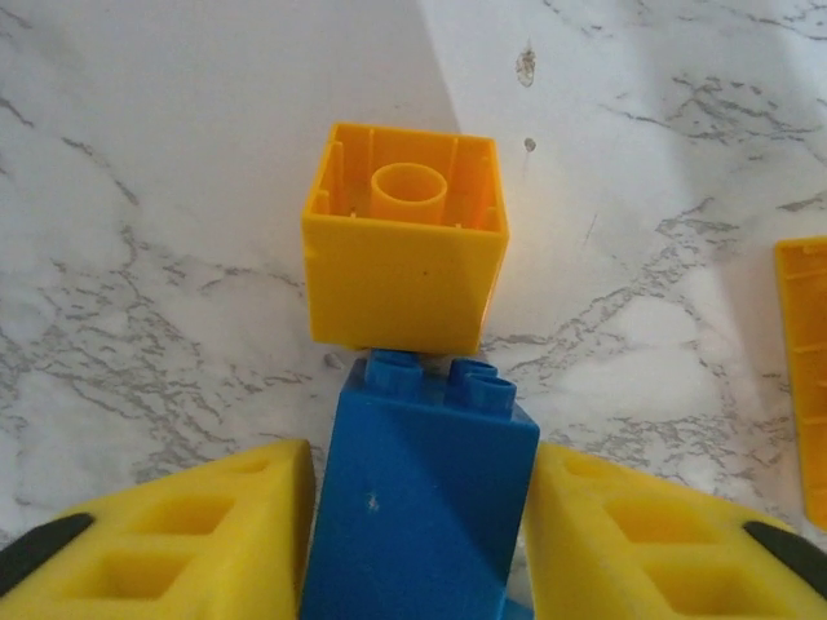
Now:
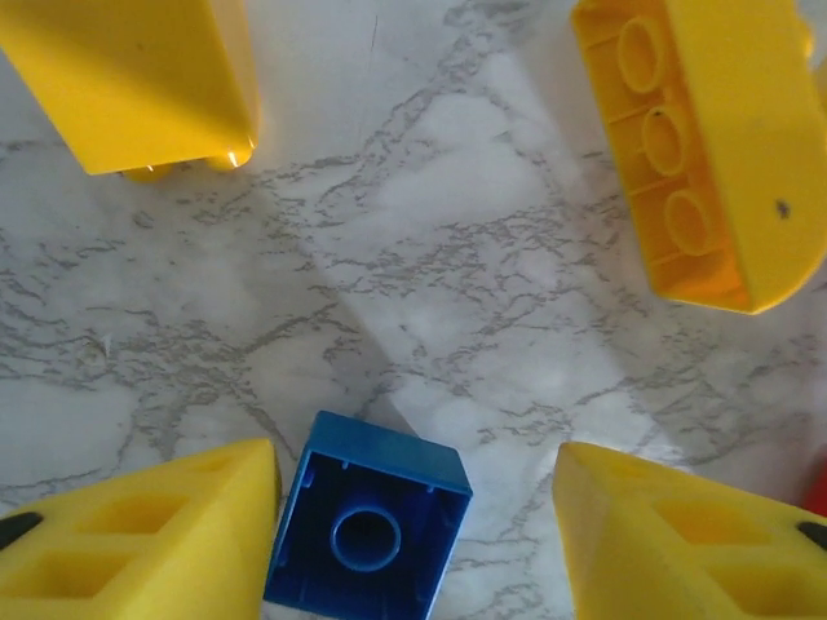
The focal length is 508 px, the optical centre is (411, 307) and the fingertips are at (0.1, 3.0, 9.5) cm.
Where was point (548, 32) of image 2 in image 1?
[751, 256]
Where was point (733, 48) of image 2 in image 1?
out of view
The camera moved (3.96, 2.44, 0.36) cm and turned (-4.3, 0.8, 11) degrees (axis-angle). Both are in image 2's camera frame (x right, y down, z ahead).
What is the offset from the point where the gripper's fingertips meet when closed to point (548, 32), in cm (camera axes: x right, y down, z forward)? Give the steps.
Match in image 1: (751, 256)
Lens distortion: small
With the camera's turn undone = (751, 256) rotated by (4.3, -0.8, -11) degrees = (726, 154)
Shift in x = 726 - 548 = 178 px
Pixels from centre = 726 - 411 = 315 px
Depth = (focal length × move right - pixels from centre × move ahead) / shift = (508 × 3.96 - 315 × 0.36) / 178 = (2011.68 - 113.4) / 178 = 1898.28 / 178 = 10.7 cm
Right of the camera = (x - centre x) × depth / focal length = (548 - 411) × 10.7 / 508 = 2.9 cm
Down from the camera = (y - centre y) × depth / focal length = (32 - 307) × 10.7 / 508 = -5.8 cm
From the fingertips = (right, down, depth) - fingertips = (2.9, -5.8, 10.7) - (0.1, 3.0, 9.5) = (2.8, -8.8, 1.2) cm
Between the fingers? no
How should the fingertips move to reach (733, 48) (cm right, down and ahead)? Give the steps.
Match in image 1: out of view, so can't triangulate
Depth by eye ≈ 7.7 cm
Right of the camera = (x - centre x) × depth / focal length = (733 - 411) × 7.7 / 508 = 4.9 cm
Down from the camera = (y - centre y) × depth / focal length = (48 - 307) × 7.7 / 508 = -3.9 cm
From the fingertips = (right, down, depth) - fingertips = (4.9, -3.9, 7.7) - (0.1, 3.0, 9.5) = (4.8, -6.9, -1.8) cm
Between the fingers? no
